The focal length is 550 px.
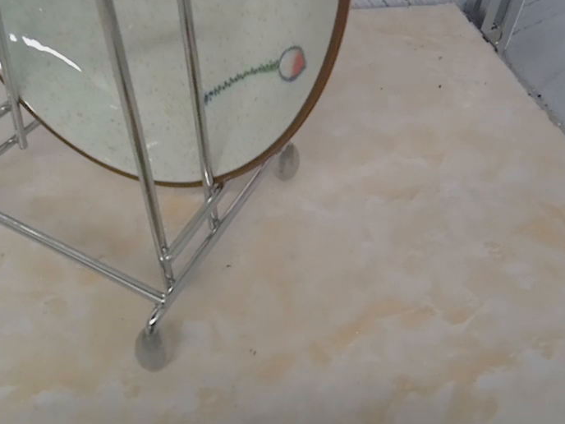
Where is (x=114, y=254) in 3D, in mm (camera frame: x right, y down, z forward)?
(-73, 17, 234)

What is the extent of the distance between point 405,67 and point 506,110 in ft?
0.216

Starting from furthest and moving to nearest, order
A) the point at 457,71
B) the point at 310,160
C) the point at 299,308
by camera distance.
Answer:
the point at 457,71 > the point at 310,160 > the point at 299,308

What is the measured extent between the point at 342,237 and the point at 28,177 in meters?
0.153

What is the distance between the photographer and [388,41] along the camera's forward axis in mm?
380

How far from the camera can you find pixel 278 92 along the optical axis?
180 mm

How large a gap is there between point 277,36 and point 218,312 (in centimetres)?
10.2

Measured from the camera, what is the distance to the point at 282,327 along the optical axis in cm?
21.8

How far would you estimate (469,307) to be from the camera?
234mm

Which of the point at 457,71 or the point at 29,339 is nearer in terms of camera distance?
the point at 29,339

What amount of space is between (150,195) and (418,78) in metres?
0.223

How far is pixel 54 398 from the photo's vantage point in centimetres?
18.9

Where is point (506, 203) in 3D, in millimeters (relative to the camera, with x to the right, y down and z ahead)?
(109, -4, 281)

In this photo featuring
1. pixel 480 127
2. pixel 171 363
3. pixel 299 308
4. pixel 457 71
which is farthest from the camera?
pixel 457 71

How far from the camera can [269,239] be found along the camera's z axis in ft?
0.812

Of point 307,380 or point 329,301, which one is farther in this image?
point 329,301

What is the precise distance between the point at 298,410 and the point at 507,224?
13.9cm

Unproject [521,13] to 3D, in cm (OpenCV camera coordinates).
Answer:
(17.8, -13.9, 42.8)

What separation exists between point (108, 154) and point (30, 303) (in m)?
0.064

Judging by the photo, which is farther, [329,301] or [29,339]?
[329,301]

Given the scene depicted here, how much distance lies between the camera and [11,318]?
8.21 inches

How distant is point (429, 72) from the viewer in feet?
1.176

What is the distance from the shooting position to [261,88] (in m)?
0.184
